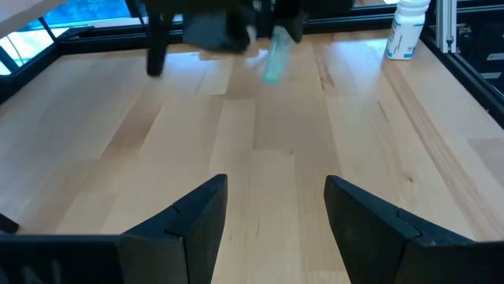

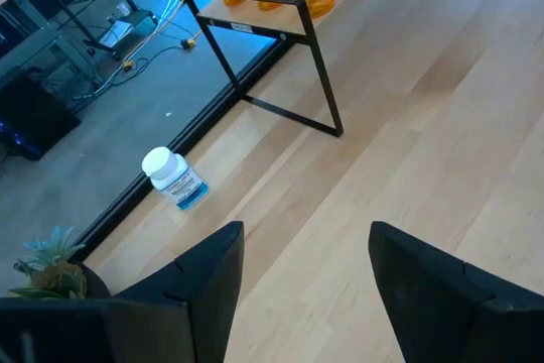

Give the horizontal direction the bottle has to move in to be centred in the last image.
Right

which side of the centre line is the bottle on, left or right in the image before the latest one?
Right

